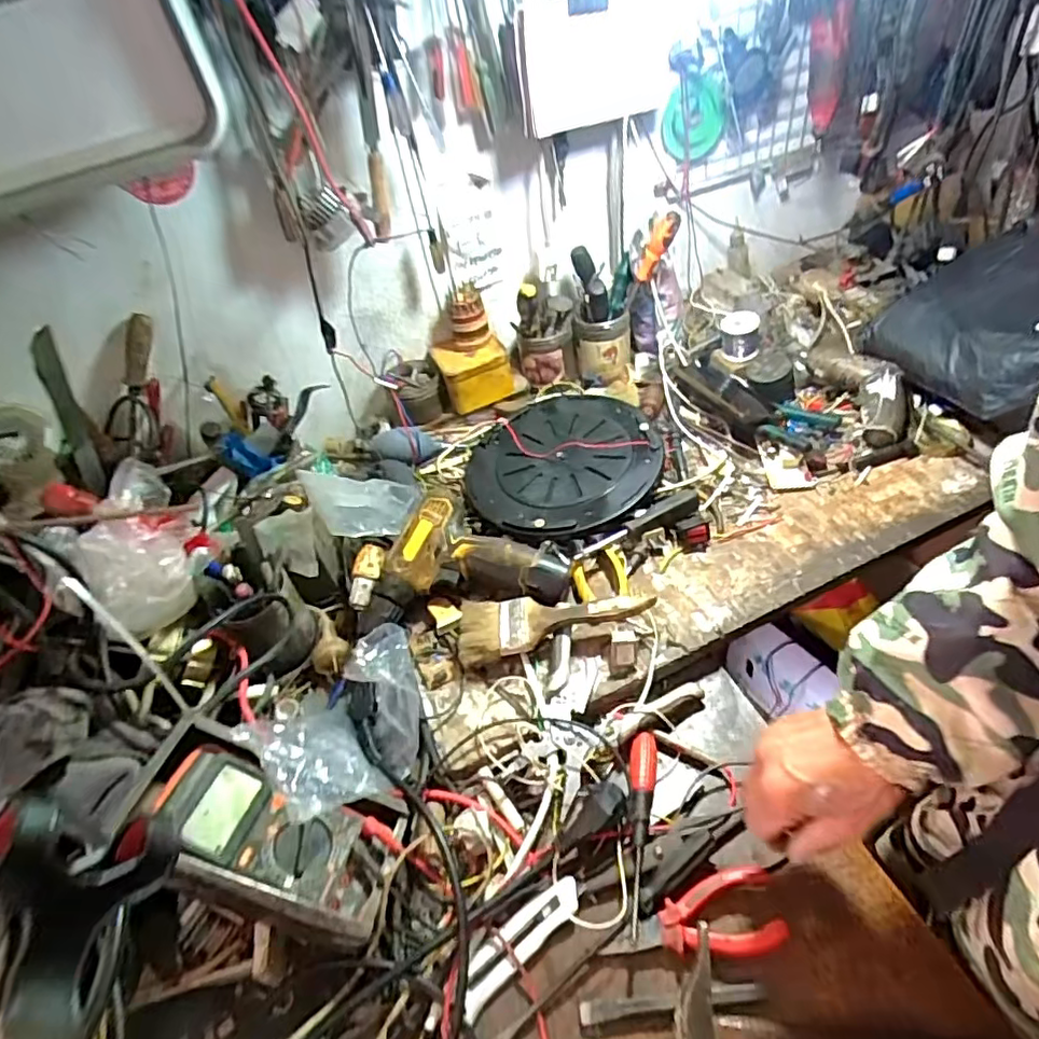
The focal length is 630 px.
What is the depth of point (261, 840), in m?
0.46
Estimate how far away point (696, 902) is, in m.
0.46
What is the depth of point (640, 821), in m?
0.51
